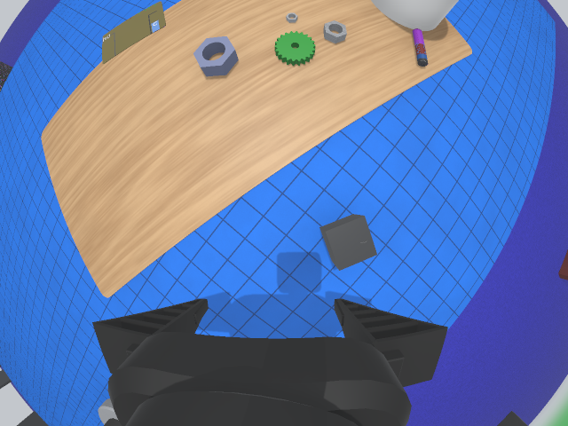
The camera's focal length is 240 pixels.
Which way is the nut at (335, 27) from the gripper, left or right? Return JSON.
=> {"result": "right"}
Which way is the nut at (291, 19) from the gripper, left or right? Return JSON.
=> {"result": "right"}
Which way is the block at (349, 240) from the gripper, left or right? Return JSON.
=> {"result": "right"}
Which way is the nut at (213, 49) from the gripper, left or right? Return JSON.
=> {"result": "left"}
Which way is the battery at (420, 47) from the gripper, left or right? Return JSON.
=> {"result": "right"}
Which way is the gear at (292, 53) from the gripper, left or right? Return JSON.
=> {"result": "right"}
